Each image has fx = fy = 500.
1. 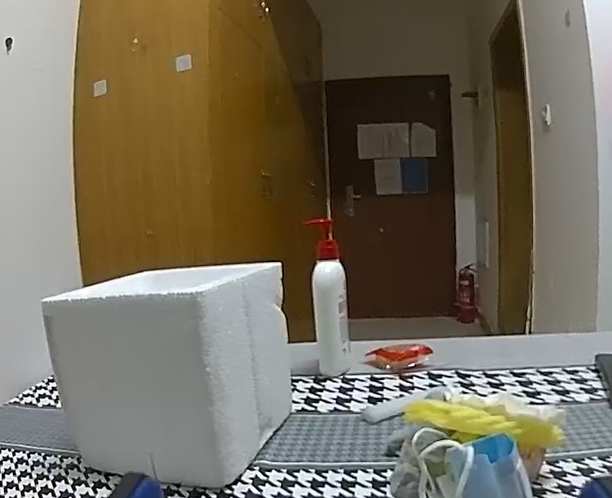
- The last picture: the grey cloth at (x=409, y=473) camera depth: 0.34m.
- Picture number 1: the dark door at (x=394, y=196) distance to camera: 4.14m.
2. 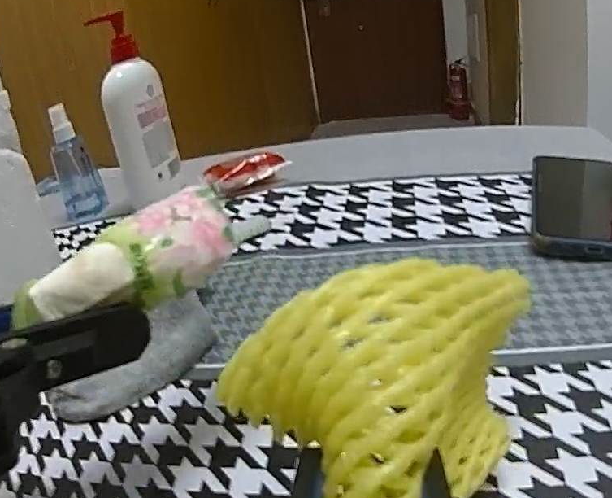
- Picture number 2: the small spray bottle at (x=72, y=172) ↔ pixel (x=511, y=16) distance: 2.59m.
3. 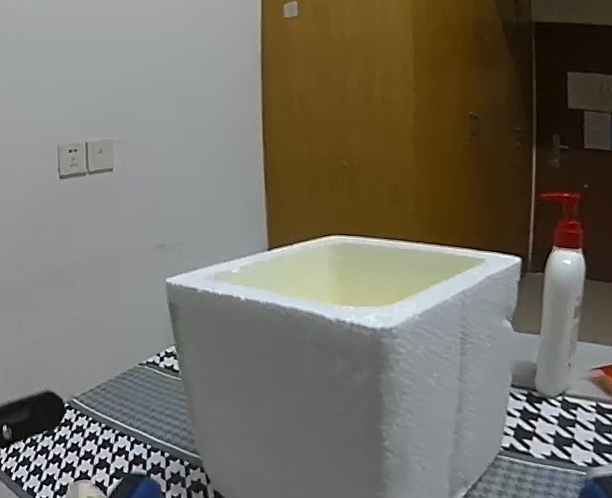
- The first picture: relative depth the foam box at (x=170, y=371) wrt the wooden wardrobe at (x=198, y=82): -1.34m.
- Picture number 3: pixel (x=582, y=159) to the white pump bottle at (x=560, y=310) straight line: 3.62m.
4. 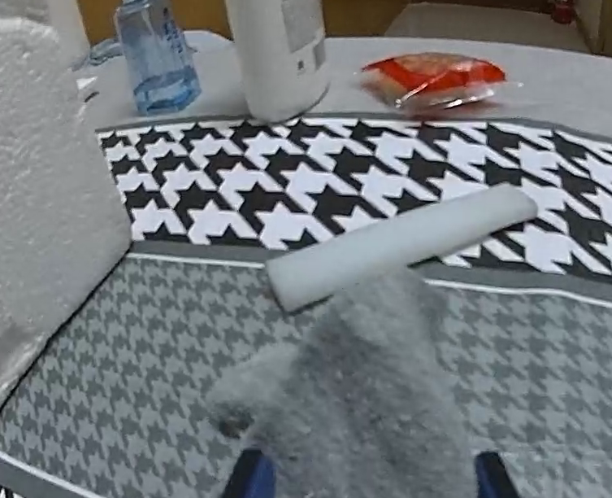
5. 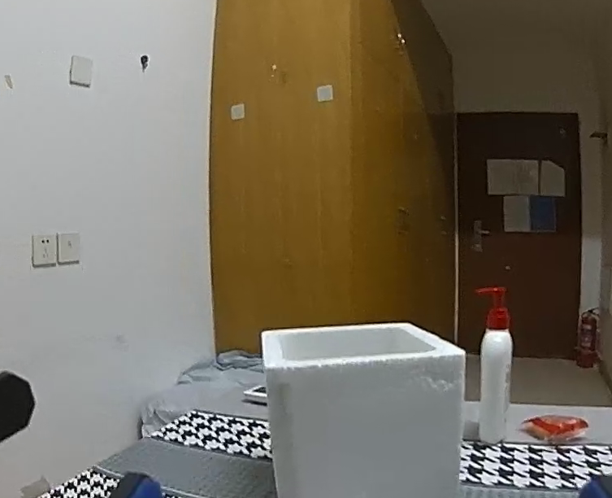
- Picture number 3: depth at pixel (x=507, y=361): 0.33m.
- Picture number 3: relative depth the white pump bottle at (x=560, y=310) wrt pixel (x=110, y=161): -0.88m.
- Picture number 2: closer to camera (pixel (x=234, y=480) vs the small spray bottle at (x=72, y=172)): Pixel (x=234, y=480).
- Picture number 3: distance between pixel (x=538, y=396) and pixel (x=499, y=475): 0.14m.
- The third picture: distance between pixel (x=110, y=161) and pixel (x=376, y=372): 1.27m.
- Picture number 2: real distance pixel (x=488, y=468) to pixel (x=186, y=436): 0.13m.
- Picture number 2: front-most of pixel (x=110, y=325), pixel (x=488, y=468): Pixel (x=488, y=468).
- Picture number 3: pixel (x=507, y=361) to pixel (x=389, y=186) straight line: 1.31m.
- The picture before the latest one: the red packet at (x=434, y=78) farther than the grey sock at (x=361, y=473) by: 0.15m.
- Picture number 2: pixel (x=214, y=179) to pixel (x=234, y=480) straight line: 0.34m.
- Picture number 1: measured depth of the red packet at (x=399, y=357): 0.63m.
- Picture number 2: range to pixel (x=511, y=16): 2.36m.
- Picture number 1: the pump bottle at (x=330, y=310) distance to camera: 0.62m.
